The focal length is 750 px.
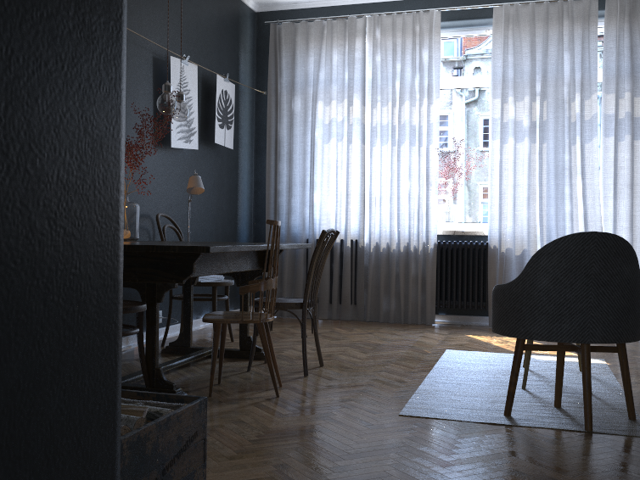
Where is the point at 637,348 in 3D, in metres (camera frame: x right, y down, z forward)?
(2.26, 0.78, 5.48)

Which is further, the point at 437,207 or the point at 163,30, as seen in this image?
the point at 437,207

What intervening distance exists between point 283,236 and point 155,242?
3133 millimetres

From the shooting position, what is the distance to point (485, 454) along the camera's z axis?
8.97 feet

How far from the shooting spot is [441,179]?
7052mm

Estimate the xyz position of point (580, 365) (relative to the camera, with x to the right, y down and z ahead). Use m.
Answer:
(1.52, 0.73, 4.49)

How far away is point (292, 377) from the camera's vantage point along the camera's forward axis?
410cm

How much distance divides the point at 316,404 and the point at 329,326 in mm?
2988

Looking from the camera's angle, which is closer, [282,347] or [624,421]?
[624,421]

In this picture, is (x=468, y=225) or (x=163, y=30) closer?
(x=163, y=30)

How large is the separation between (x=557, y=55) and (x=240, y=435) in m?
4.78

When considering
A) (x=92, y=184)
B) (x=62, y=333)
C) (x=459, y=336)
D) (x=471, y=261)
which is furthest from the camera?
(x=471, y=261)

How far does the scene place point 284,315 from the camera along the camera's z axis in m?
7.04

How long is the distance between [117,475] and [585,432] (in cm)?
221

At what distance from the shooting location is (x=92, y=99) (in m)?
1.37

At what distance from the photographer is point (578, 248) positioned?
10.0ft

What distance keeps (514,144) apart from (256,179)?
2427 mm

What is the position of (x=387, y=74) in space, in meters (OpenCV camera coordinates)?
(0.60, -1.49, 6.79)

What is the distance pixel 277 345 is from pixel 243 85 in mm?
2615

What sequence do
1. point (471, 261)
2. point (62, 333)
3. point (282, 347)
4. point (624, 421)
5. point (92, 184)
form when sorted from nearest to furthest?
1. point (62, 333)
2. point (92, 184)
3. point (624, 421)
4. point (282, 347)
5. point (471, 261)

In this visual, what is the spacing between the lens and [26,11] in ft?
3.86

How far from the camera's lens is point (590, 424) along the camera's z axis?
3.10 metres

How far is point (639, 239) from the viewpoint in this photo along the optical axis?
622cm
